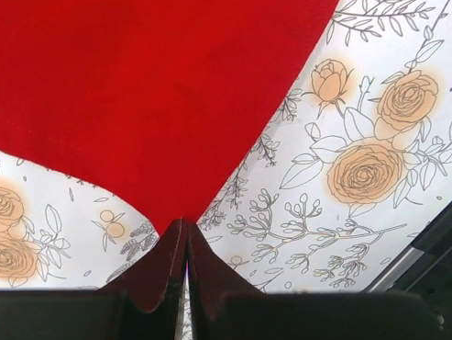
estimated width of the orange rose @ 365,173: 3.9 centimetres.
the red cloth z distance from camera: 16.4 centimetres.
